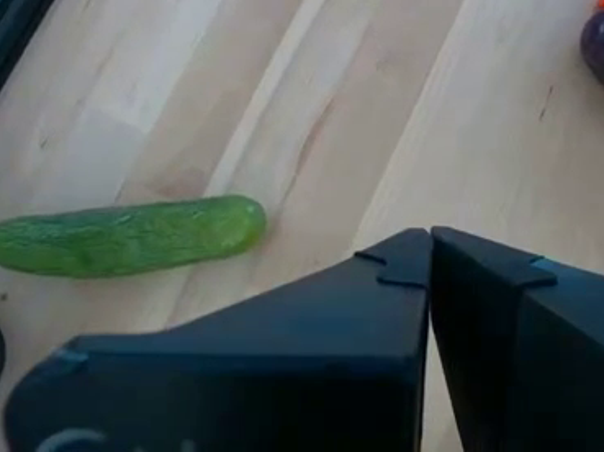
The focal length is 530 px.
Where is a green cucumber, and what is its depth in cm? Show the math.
Pixel: (115, 238)
Opposite edges: (115, 206), (122, 274)
Size in the image = sqrt((122 - 115)^2 + (274 - 206)^2) = 68 px
Actual size ≈ 3.8 cm
Depth = focal length * actual size / size in the image = 530 * 3.8 / 68 = 29.6 cm
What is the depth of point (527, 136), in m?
0.331
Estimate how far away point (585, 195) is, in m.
0.325
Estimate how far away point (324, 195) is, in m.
0.324
